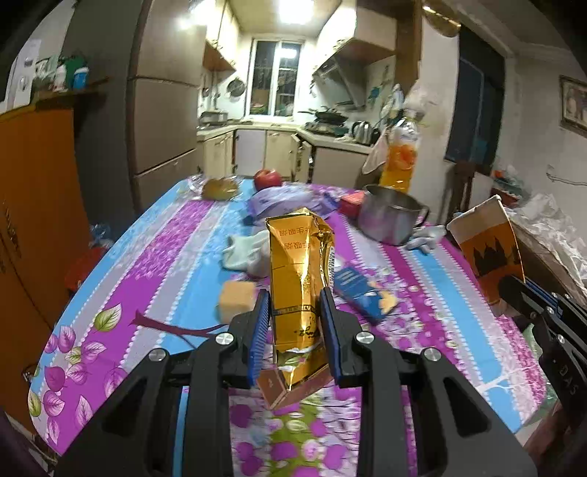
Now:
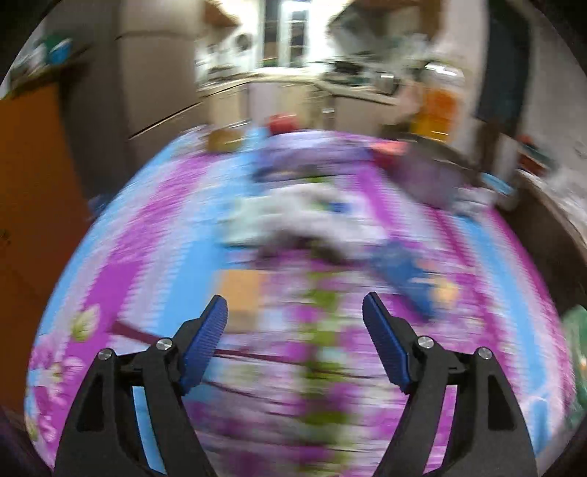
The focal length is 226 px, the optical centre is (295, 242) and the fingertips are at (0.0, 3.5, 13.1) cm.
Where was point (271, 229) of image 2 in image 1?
[259, 258]
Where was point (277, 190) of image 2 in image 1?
[263, 231]
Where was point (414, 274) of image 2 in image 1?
[364, 290]
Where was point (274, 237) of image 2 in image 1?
[261, 264]
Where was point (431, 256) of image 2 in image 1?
[382, 279]
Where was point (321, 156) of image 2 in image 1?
[298, 206]
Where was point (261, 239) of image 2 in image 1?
[251, 265]
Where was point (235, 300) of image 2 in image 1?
[232, 307]
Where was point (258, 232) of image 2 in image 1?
[249, 260]
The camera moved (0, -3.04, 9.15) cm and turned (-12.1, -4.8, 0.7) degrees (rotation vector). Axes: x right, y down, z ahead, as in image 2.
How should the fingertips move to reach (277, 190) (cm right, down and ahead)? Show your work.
Match in image 1: (263, 231)
Lens distortion: small
With the camera's turn undone = (263, 231) rotated by (12.1, 4.8, -0.7) degrees = (281, 182)
Disparity in y = 182 − 190 = -8 px, too small to triangulate
Estimated depth ≈ 25.7 cm
Right of the camera = (x − centre x) × depth ÷ focal length = (277 − 295) × 25.7 ÷ 226 = -2.0 cm
Down from the camera = (y − centre y) × depth ÷ focal length = (190 − 242) × 25.7 ÷ 226 = -5.9 cm
From the fingertips = (right, down, depth) − fingertips = (-2.0, -5.9, 25.7) − (0.0, 3.5, 13.1) = (-2.0, -9.4, 12.6) cm
Would the fingertips close on that exact spot? no
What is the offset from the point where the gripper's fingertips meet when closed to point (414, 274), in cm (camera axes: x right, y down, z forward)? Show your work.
Match in image 1: (364, 290)
Lens distortion: significant, but it mostly cancels in the depth
With the camera's turn undone = (364, 290) rotated by (12.1, 4.8, -0.7) degrees = (384, 241)
Disparity in y = 241 − 274 = -33 px
Pixels from centre = 241 − 242 = -1 px
Depth = (focal length × move down − pixels from centre × move ahead) ÷ disparity = (226 × (-3.04) − (-1) × 9.15) ÷ (-33) = (-687.04 − (-9.15)) ÷ (-33) = -677.89 ÷ (-33) = 20.5 cm
Right of the camera ≈ 12.1 cm
Down from the camera ≈ 3.3 cm
From the fingertips = (right, down, depth) − fingertips = (12.1, 3.3, 20.5) − (0.0, 3.5, 13.1) = (12.1, -0.2, 7.4) cm
Would the fingertips close on that exact spot? no
